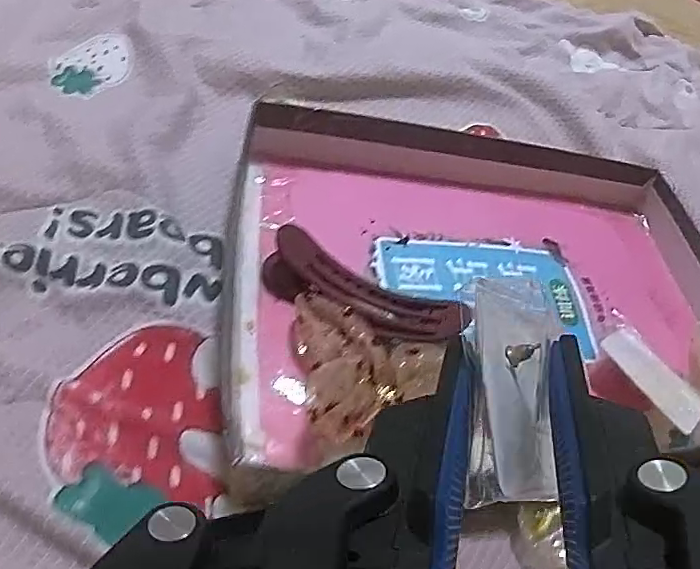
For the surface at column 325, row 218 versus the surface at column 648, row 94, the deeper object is the surface at column 648, row 94.
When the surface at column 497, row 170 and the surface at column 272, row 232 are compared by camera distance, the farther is the surface at column 497, row 170.
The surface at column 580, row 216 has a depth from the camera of four hundred fifteen millimetres.
